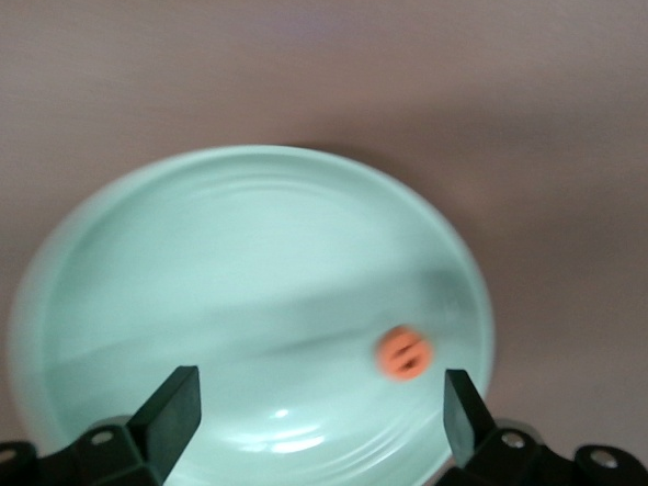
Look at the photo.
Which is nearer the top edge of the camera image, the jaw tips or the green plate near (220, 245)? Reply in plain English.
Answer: The green plate near (220, 245) is closer to the top edge than the jaw tips.
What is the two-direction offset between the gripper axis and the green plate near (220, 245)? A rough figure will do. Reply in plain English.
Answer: Approximately 5 cm left and 5 cm up.
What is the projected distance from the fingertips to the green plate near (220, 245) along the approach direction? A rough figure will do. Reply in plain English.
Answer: That'd be 3 cm.
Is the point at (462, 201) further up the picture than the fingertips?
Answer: Yes.
